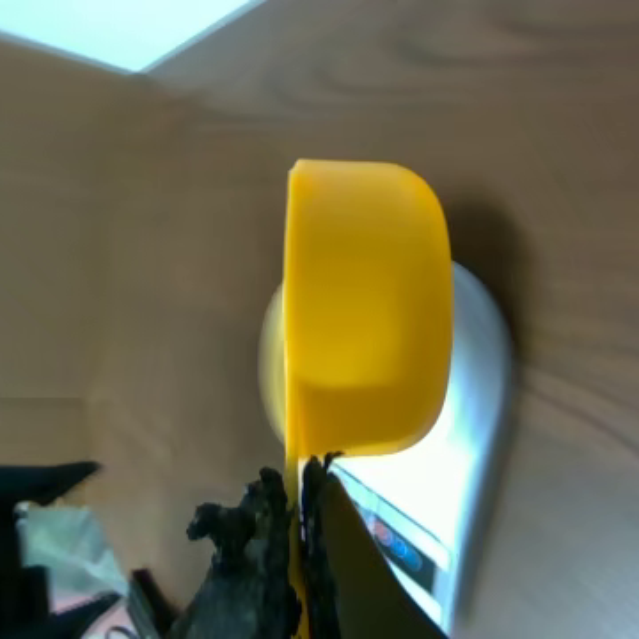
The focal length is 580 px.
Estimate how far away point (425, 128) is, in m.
0.405
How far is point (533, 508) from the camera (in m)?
0.311
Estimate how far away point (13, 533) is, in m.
0.420
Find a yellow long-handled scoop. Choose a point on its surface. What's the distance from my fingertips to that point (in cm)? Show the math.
Where the fingertips would meet: pixel (277, 527), depth ≈ 9.5 cm
Yellow long-handled scoop: pixel (368, 286), depth ≈ 10.7 cm
Forward = object depth - fingertip depth = 10.7 - 9.5 = 1.2 cm
Right of the fingertips ≈ 1.7 cm
Down from the fingertips ≈ -4.0 cm
Total distance = √(forward² + right² + down²) = √(1.2² + 1.7² + (-4.0)²) = 4.5 cm
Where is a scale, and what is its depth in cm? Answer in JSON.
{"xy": [419, 487], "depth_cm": 35.1}
